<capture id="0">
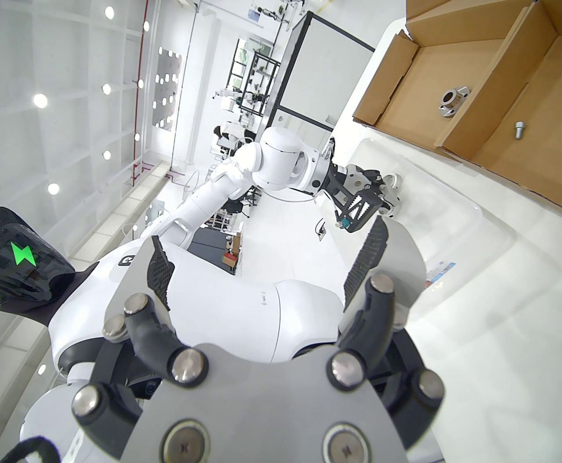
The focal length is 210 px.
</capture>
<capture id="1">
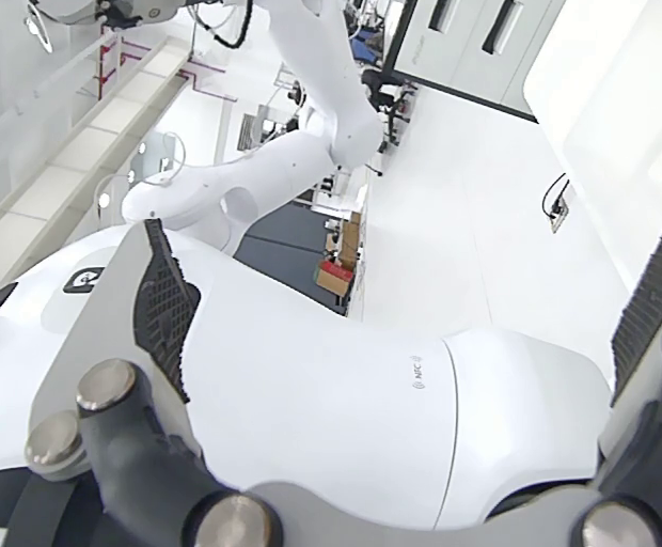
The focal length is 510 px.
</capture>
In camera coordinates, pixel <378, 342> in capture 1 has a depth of 1.8 feet.
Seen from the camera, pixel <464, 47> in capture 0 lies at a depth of 1.1 feet.
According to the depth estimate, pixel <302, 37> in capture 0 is 2.7 feet from the camera.
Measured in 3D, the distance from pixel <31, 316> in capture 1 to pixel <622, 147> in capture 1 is 2.0 feet.
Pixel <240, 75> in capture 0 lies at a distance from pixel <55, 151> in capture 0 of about 15.6 feet.
